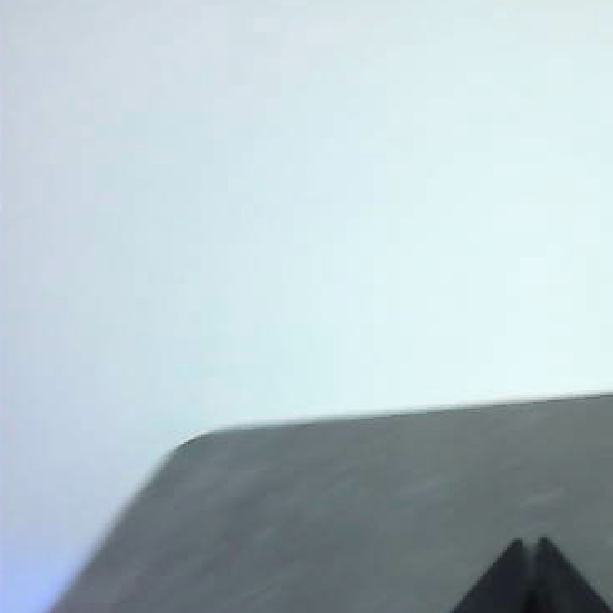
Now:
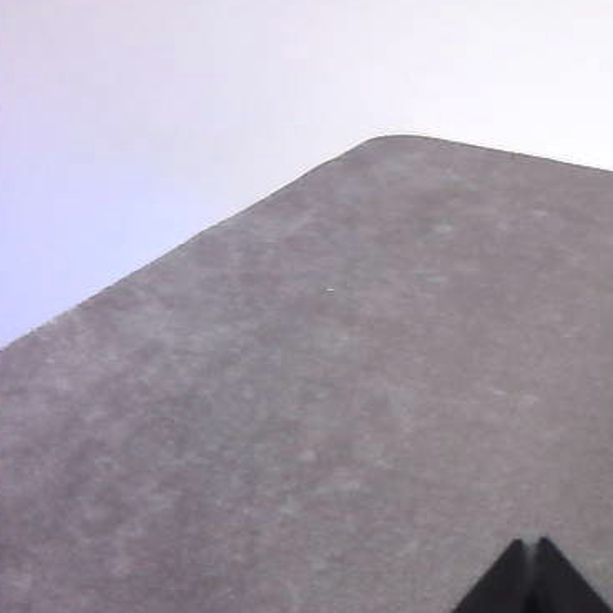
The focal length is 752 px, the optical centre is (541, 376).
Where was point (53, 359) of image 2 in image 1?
out of view
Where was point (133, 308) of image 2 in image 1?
out of view
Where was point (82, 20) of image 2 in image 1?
out of view
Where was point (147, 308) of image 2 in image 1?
out of view
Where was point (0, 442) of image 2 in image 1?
out of view
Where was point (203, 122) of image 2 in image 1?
out of view
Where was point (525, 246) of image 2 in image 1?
[339, 526]
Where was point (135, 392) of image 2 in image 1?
out of view
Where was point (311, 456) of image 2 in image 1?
out of view
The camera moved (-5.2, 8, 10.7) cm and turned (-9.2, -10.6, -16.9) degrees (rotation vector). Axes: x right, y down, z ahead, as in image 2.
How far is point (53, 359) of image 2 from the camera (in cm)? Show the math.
In image 1: out of view, so can't triangulate
Depth by eye ≈ 36.5 cm
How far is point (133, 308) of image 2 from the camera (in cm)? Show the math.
In image 1: out of view, so can't triangulate
Depth by eye ≈ 41.3 cm
